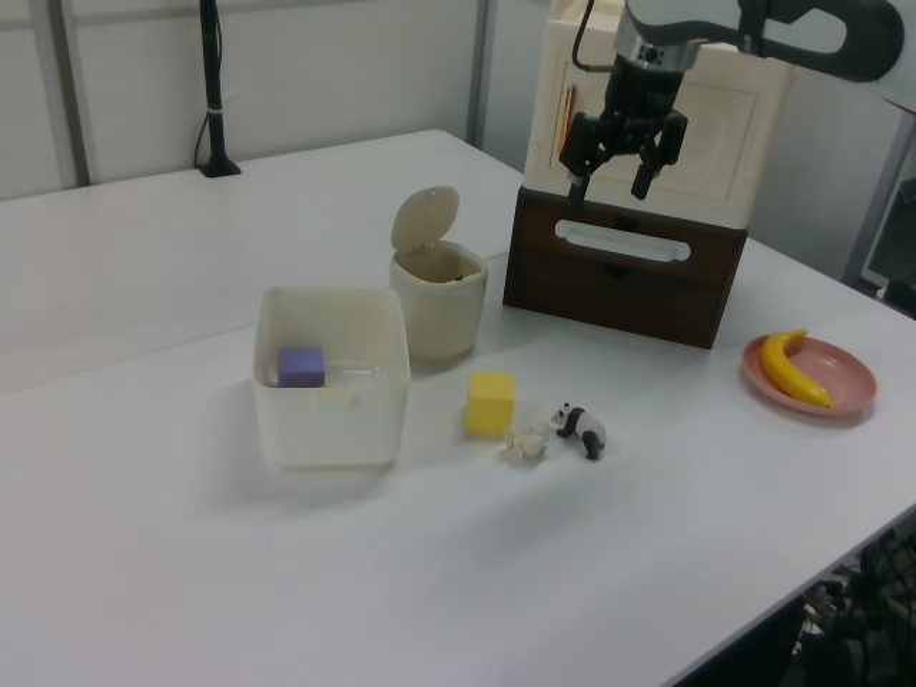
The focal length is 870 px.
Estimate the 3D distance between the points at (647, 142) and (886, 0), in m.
0.360
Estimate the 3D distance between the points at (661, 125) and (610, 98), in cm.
7.7
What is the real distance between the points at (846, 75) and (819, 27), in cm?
4.0
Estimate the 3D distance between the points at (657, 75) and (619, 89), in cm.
4.3
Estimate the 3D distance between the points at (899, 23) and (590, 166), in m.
0.385
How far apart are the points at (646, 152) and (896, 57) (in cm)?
38.5
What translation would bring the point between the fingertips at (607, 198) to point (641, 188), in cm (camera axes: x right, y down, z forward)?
4.2, -1.3, 0.9
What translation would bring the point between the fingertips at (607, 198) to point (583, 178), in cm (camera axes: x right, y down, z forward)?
-3.5, -1.5, -4.7
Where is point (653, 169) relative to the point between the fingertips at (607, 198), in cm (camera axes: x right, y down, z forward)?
5.1, -3.1, -1.1
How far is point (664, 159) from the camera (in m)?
1.016
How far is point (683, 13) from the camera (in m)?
0.727
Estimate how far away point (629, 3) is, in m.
0.765
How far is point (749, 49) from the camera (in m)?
0.698
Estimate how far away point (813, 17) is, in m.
0.650
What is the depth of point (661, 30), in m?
0.752
